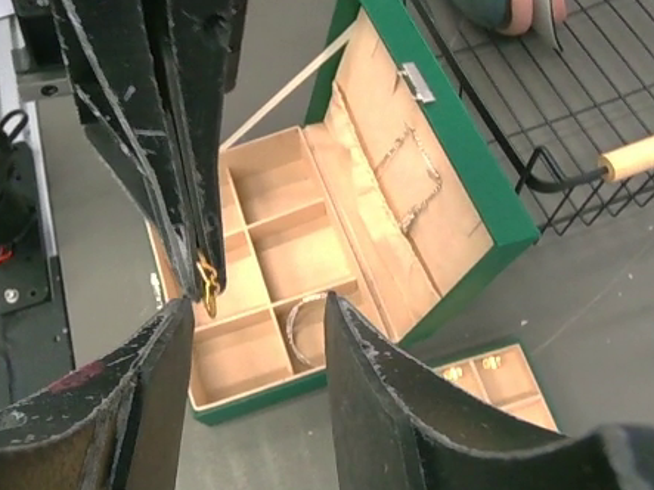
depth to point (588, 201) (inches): 23
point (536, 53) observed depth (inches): 25
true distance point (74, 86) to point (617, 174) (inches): 13
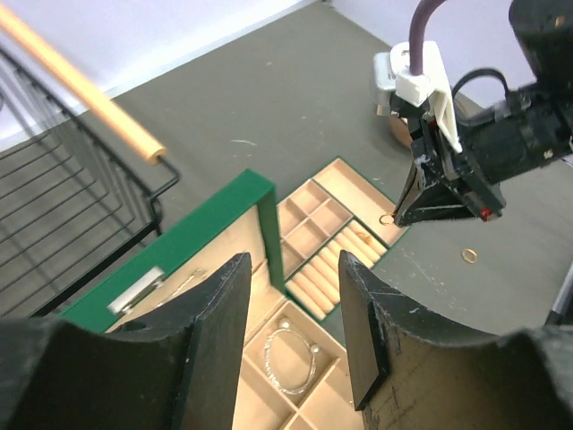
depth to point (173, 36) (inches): 24
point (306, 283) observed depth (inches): 17
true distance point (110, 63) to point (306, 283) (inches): 18
